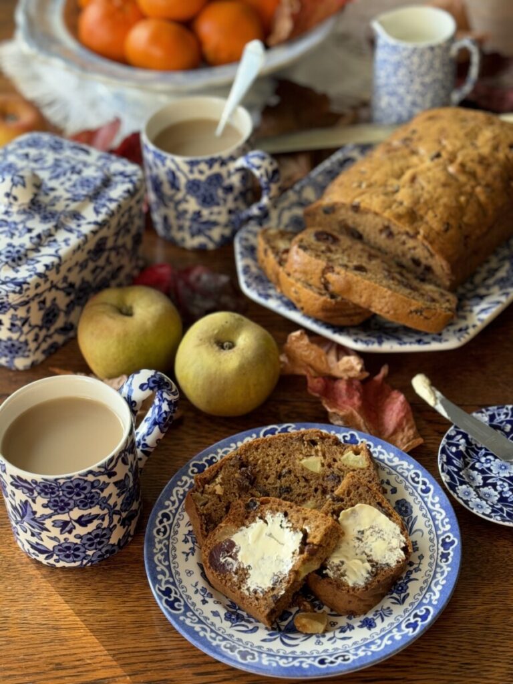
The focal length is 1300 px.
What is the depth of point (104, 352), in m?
0.906
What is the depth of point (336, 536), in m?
0.755
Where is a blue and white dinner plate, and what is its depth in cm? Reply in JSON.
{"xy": [344, 630], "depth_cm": 74.9}
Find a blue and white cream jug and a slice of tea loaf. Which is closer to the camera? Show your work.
Blue and white cream jug: at (418, 63), depth ≈ 110.1 cm
Slice of tea loaf: at (277, 474), depth ≈ 81.2 cm
Compare the depths: 81.2 < 110.1
Closer to the camera: slice of tea loaf
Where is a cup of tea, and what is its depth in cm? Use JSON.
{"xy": [204, 173], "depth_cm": 100.1}
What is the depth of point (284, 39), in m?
1.139
